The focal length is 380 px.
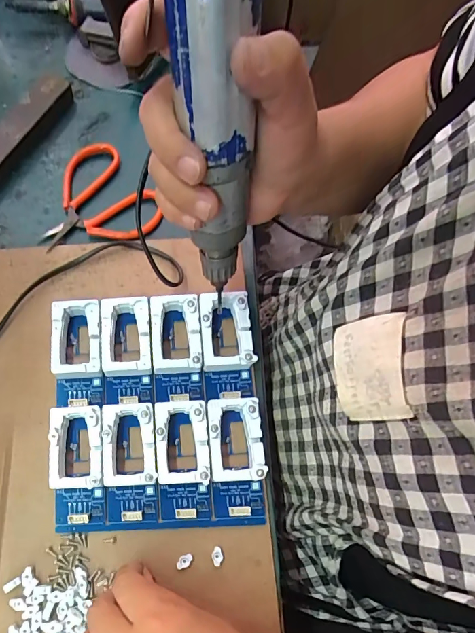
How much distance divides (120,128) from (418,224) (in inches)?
11.58

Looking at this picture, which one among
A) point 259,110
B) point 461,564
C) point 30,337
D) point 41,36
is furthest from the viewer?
point 41,36

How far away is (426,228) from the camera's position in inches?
9.15

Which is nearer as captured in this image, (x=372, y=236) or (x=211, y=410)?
(x=372, y=236)

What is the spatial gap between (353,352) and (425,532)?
10.0 centimetres

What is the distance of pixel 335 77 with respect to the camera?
84.5cm

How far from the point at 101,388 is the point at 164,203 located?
5.82 inches

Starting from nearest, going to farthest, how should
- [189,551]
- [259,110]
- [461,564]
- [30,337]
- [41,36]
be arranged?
1. [461,564]
2. [259,110]
3. [189,551]
4. [30,337]
5. [41,36]

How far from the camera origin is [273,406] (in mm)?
343

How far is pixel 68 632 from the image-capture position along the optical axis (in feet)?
0.676

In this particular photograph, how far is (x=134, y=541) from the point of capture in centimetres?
24.7

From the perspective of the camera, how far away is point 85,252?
1.122 ft

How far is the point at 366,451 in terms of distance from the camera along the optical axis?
8.71 inches

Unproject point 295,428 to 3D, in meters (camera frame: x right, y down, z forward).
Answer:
(0.044, 0.098, 0.315)

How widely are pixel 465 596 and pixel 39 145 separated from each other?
0.458 m

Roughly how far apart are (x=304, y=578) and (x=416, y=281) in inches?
10.82

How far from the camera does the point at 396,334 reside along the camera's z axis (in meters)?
0.225

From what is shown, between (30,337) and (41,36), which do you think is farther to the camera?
(41,36)

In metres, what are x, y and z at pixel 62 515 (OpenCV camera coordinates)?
(-0.133, 0.153, 0.241)

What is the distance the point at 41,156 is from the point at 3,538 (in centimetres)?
34.7

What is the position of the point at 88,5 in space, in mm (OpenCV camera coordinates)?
(-149, -277, 413)

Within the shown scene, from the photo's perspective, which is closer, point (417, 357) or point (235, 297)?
point (417, 357)

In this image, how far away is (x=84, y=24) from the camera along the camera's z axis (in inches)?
16.11
